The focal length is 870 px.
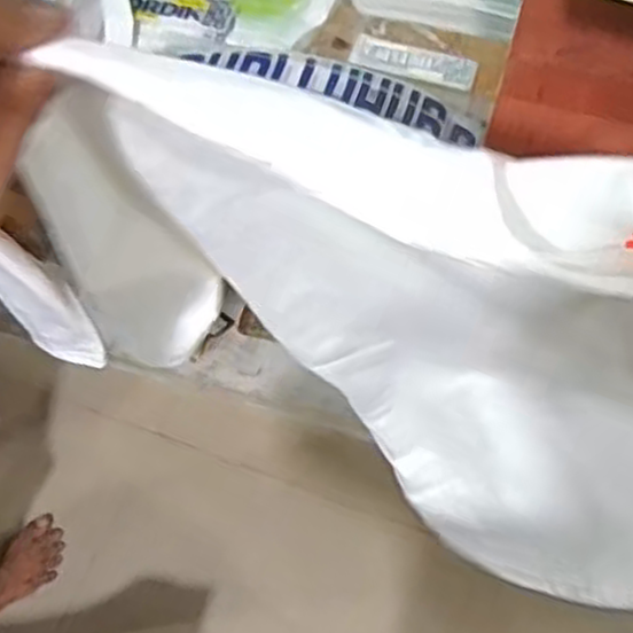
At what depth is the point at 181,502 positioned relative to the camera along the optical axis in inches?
61.21

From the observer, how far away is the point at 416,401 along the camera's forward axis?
27.16 inches

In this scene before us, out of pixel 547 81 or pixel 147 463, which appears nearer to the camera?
pixel 547 81

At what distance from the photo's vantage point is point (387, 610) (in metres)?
1.425

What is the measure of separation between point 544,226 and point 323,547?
1280mm

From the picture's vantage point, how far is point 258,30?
3.195 feet

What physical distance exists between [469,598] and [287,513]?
33.9 centimetres

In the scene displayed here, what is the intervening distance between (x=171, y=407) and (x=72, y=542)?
268 millimetres

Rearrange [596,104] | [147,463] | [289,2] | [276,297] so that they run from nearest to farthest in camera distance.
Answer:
[276,297] < [596,104] < [289,2] < [147,463]

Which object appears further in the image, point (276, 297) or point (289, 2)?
point (289, 2)

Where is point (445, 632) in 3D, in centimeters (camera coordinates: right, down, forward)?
(21.0, 50.2, 139.6)

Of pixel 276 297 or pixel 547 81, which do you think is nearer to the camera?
pixel 276 297

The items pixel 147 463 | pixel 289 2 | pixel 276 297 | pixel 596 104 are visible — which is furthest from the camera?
pixel 147 463

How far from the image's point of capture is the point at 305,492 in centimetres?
152.4

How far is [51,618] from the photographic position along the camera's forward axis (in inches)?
59.34

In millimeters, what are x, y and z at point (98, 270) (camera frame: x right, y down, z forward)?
(-102, -23, 437)

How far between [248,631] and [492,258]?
133.5 centimetres

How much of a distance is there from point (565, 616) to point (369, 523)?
350 mm

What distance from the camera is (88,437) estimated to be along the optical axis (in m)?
1.588

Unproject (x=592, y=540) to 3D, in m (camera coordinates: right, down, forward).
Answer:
(0.248, 0.201, 0.763)

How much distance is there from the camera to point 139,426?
5.197 feet

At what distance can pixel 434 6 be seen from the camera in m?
0.924

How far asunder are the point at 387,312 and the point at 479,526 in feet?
1.182
